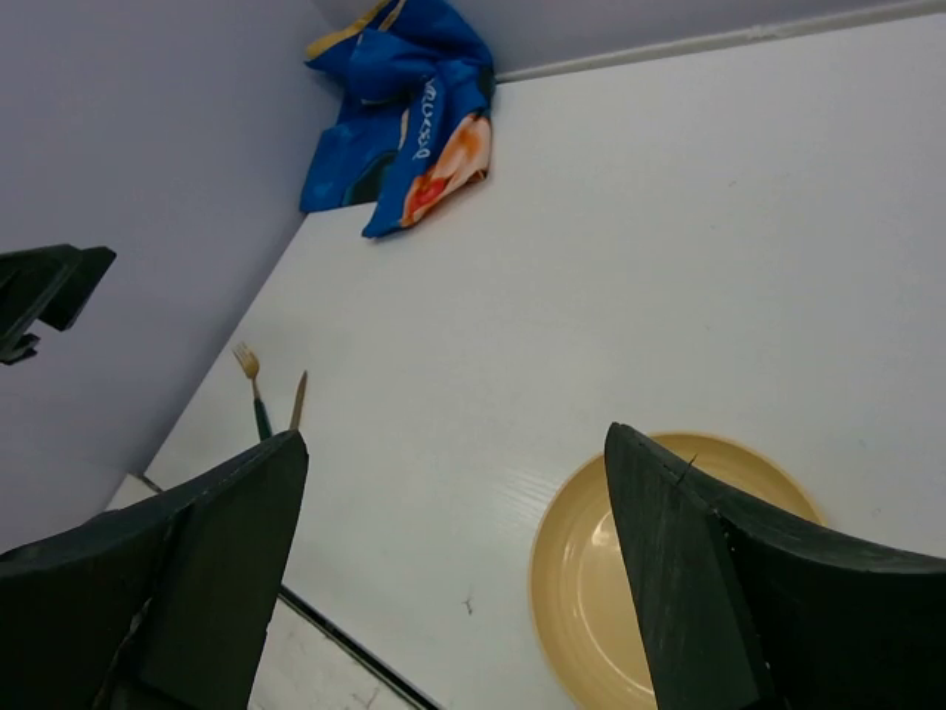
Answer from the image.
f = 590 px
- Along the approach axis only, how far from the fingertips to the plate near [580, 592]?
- 0.056 m
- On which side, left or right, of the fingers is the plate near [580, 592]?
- Right
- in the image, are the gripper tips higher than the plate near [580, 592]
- Yes
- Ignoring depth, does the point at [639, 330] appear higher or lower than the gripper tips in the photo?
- Higher
